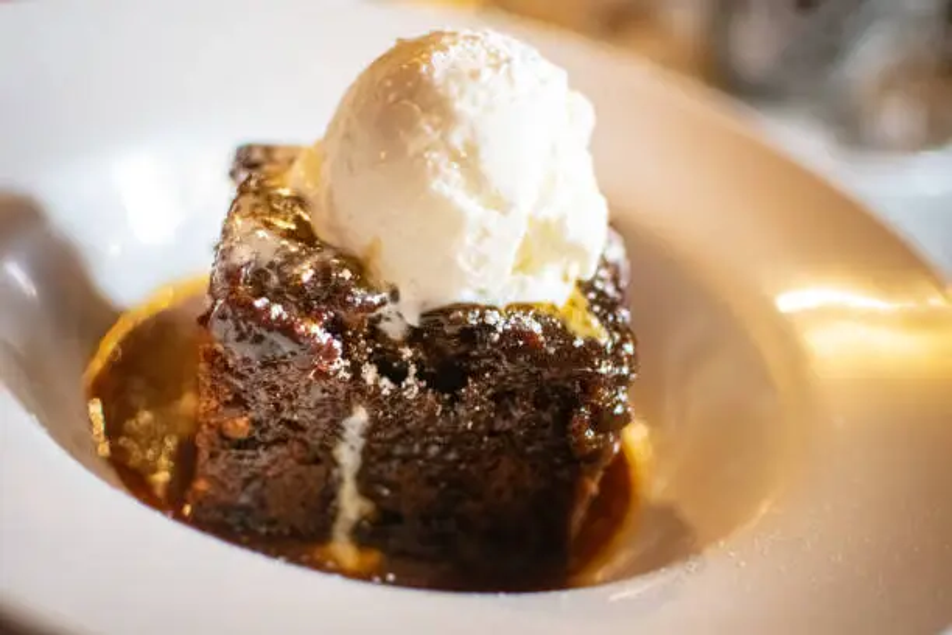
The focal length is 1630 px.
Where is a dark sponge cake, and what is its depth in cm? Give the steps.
Position in the image: (397, 402)
Edges: (207, 340), (605, 464)
Apparent span = sqrt((605 - 207)**2 + (464 - 340)**2) = 417 px
Physical span ~ 7.2 cm
Depth = focal length * physical span / apparent span = 1630 * 7.2 / 417 = 28.1 cm
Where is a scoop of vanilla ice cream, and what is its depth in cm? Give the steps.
Position in the image: (459, 175)
Edges: (329, 128), (605, 228)
Apparent span = sqrt((605 - 329)**2 + (228 - 128)**2) = 294 px
Physical span ~ 4.9 cm
Depth = focal length * physical span / apparent span = 1630 * 4.9 / 294 = 27.2 cm
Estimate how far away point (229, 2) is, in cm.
34.6
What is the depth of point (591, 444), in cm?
28.3
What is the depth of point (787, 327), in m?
0.31
